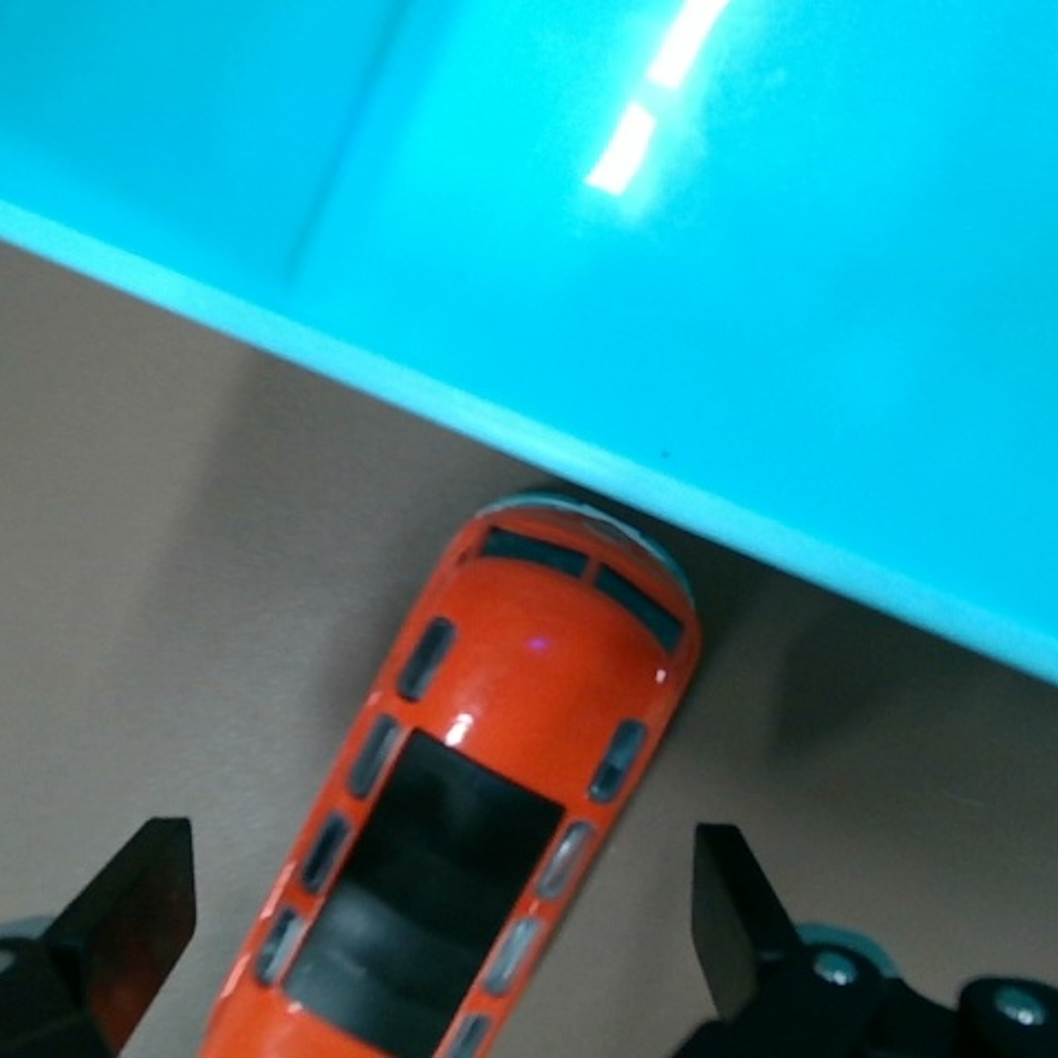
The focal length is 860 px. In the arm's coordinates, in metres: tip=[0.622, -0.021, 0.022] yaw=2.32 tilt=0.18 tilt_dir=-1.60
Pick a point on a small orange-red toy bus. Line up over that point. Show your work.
Small orange-red toy bus: pixel (470, 816)
Where the gripper would land: (451, 842)
Gap right in the image ≈ 0.008 m
Gap up in the image ≈ 0.013 m
Image right, in the arm's axes = (cos(yaw), sin(yaw)) = (cos(2.32), sin(2.32)) = (-0.681, 0.732)
Image up, in the arm's axes = (-sin(yaw), cos(yaw)) = (-0.732, -0.681)
Move = gap right × image right + gap up × image up = 0.008 × (-0.681, 0.732) + 0.013 × (-0.732, -0.681) = (-0.015, -0.003) m
Target = tip + move = (0.622, -0.021) + (-0.015, -0.003) = (0.607, -0.024) m
Length of the move = √((-0.015)² + (-0.003)²) = 0.015 m
Lined up before moving (within 0.02 m)? 0.015 < 0.02, so yes
